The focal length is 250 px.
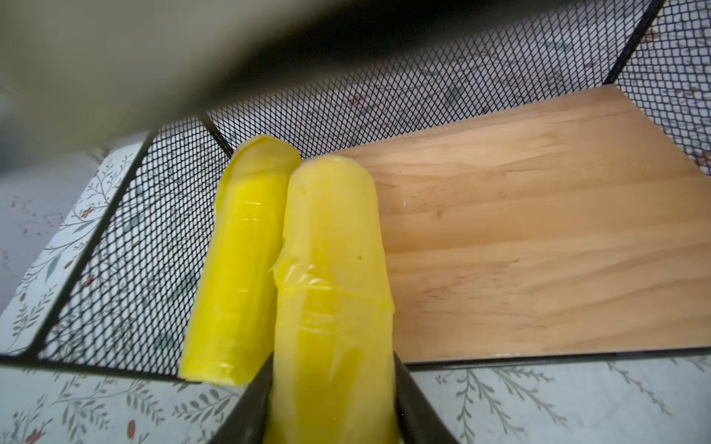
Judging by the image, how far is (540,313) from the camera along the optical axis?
0.367ft

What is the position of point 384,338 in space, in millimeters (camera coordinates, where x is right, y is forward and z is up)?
(15, 80, -36)

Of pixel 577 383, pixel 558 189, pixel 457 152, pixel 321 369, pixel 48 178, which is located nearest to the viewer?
pixel 321 369

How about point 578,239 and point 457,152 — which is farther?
point 457,152

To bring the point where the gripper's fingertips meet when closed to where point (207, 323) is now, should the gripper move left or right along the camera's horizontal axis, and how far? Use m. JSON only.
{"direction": "left", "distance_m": 0.061}

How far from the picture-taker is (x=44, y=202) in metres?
0.348

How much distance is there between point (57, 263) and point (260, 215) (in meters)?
0.286

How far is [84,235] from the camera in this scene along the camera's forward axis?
27.3 centimetres

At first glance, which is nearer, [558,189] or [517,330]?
[517,330]

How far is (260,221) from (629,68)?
0.898ft

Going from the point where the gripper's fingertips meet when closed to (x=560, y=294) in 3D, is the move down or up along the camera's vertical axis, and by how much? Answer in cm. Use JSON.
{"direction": "up", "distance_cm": 1.8}

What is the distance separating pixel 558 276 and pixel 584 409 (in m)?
0.051

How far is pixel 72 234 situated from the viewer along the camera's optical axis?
0.924 feet

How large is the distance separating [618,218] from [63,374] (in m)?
0.371

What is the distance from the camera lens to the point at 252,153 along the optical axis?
159 millimetres

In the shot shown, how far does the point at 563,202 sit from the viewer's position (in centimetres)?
13.2

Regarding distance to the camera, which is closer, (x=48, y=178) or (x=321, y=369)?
(x=321, y=369)

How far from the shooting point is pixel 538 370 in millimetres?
114

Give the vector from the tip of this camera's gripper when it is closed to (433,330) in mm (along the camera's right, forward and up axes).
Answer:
(46, 25, 0)

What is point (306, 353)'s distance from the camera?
73 mm

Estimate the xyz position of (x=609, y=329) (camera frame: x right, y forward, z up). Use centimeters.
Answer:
(11.3, 10.3, -4.2)

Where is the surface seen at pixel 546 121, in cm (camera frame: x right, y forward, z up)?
(13.5, 16.1, 6.0)

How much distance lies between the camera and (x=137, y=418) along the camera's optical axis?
0.515 feet

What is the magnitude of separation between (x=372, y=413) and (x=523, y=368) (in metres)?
0.091

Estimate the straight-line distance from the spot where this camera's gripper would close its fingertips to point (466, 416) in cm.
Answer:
7.0

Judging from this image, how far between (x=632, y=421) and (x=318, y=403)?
0.130 metres

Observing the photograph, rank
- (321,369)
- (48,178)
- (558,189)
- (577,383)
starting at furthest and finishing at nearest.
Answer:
(48,178)
(558,189)
(577,383)
(321,369)
